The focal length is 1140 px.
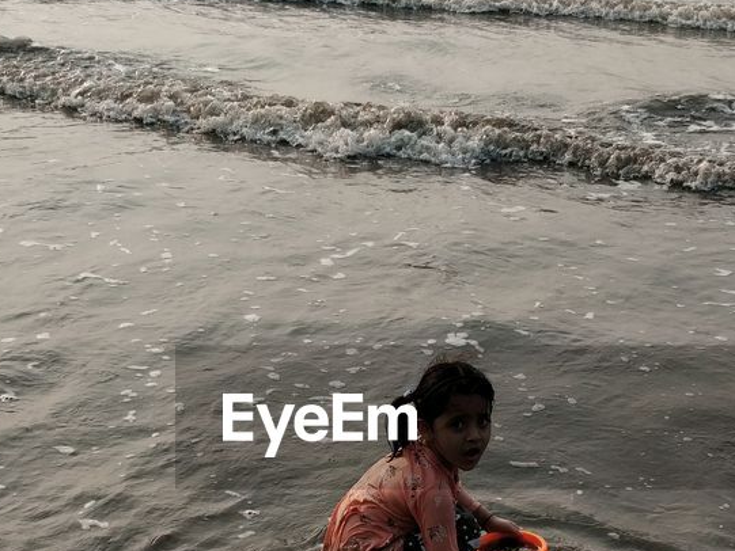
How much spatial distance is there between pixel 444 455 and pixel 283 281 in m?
3.77

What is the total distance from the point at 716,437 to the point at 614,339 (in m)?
1.33

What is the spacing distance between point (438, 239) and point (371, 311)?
167 cm

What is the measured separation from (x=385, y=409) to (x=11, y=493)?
6.52ft

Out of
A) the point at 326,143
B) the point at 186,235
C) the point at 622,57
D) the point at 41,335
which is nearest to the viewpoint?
the point at 41,335

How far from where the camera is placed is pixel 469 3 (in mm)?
19560

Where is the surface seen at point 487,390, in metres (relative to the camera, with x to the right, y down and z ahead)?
(0.46, 0.45, 4.37)

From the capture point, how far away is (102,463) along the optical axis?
5.63m

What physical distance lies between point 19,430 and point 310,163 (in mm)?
5802

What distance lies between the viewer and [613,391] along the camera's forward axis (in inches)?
254

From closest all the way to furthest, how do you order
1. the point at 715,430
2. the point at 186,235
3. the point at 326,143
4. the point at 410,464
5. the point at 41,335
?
the point at 410,464 < the point at 715,430 < the point at 41,335 < the point at 186,235 < the point at 326,143

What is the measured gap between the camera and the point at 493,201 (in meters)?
10.1

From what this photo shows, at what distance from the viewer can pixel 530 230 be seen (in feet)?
30.7

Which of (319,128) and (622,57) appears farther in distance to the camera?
(622,57)

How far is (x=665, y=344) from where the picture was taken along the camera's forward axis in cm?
707

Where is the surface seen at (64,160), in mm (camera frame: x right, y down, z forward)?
(-2789, -1030, 10964)

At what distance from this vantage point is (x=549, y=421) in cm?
611

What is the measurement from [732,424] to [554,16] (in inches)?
554

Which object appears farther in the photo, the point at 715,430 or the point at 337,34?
the point at 337,34

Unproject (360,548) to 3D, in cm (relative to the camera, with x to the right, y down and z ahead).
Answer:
(-3, 111, 453)

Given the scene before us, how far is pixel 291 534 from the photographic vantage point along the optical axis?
5107mm

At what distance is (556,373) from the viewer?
21.9ft

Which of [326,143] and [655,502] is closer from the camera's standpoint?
[655,502]
